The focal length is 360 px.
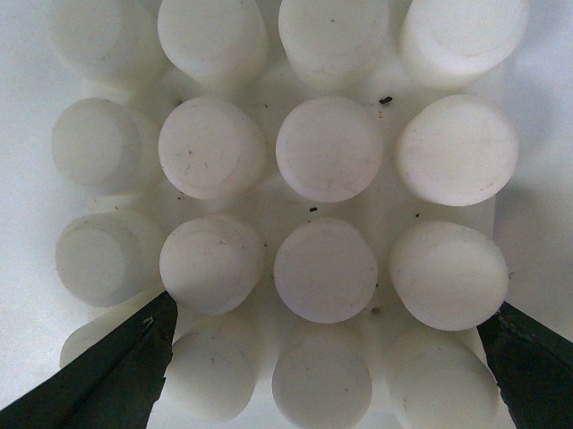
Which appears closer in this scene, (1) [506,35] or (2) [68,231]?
(1) [506,35]

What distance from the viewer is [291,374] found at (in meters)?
0.09

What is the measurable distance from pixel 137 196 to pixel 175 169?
0.03 metres

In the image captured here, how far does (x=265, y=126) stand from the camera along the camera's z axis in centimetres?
10.0

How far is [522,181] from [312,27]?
7.1cm

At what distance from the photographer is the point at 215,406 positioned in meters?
0.09

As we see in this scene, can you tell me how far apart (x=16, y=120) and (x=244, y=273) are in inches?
3.85

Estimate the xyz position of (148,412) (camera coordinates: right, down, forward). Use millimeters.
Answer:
(-33, 46, 84)

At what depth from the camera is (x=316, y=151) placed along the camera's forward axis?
81mm

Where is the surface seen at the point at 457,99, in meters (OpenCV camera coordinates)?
(0.038, -0.026, 0.078)

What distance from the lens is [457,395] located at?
0.08m

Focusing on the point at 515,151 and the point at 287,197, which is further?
the point at 287,197

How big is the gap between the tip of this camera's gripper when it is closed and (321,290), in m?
0.02

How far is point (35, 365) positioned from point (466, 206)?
158 mm

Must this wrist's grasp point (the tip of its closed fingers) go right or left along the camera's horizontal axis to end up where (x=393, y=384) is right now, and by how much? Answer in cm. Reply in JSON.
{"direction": "right", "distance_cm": 1.9}

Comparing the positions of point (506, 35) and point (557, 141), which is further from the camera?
point (557, 141)

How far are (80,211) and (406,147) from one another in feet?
0.35

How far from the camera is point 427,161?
0.08m

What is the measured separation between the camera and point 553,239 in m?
0.10

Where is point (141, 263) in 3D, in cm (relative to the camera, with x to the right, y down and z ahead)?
(-3.9, 1.2, 9.5)

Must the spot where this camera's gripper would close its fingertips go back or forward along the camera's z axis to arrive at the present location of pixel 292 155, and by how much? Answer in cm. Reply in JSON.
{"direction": "back", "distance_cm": 1.9}

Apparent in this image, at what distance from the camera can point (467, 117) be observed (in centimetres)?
7.7

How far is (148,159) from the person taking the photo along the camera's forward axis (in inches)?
3.71

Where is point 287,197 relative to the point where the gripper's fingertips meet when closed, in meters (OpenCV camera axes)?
(-0.008, -0.029, 0.001)
